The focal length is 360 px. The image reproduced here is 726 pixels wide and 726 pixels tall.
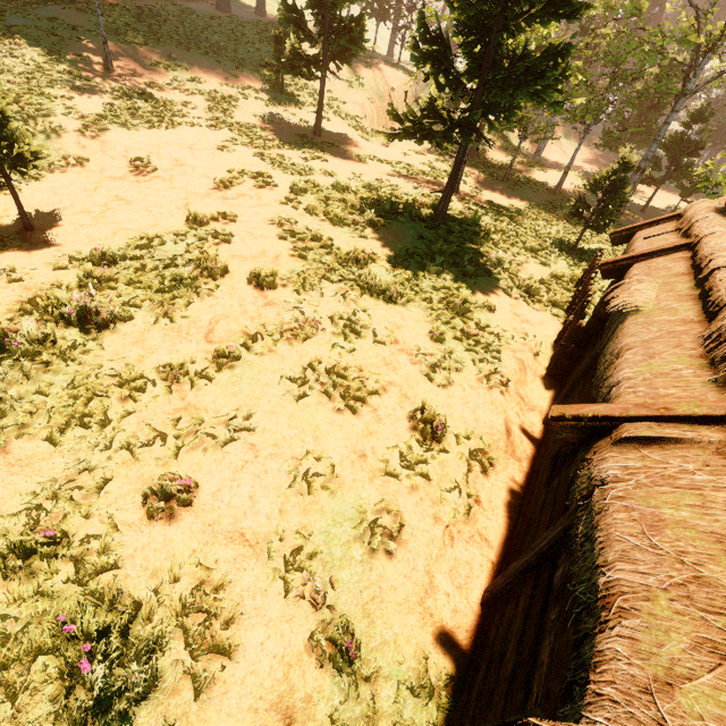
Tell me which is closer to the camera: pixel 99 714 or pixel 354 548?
pixel 99 714

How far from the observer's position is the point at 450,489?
5.71 metres

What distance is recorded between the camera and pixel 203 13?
23547 mm

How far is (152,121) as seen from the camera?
47.7ft

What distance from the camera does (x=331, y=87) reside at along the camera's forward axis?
23.7 metres

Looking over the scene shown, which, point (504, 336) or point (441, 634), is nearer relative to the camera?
point (441, 634)

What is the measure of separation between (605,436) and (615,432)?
0.36 feet

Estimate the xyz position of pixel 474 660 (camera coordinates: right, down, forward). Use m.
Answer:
(1.27, 3.38, 4.12)

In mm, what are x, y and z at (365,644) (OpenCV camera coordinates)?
(32, 3170, 4082)

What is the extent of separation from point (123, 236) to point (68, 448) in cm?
628

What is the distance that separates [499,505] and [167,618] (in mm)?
4756

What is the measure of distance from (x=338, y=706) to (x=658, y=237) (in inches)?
307

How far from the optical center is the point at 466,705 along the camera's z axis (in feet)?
12.0

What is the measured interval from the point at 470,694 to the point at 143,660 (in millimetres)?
3189

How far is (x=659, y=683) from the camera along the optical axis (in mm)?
1332

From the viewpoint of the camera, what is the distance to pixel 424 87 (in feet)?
93.9

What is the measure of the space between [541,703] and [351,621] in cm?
210

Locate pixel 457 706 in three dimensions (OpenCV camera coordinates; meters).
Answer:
(1.01, 3.66, 3.88)

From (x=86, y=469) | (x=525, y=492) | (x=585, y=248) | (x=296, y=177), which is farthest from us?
(x=585, y=248)

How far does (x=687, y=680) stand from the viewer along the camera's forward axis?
131cm

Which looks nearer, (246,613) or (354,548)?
(246,613)

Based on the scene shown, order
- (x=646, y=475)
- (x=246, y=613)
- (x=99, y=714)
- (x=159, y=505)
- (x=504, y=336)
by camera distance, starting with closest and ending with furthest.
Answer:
(x=646, y=475)
(x=99, y=714)
(x=246, y=613)
(x=159, y=505)
(x=504, y=336)

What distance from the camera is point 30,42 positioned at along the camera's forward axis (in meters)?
15.0
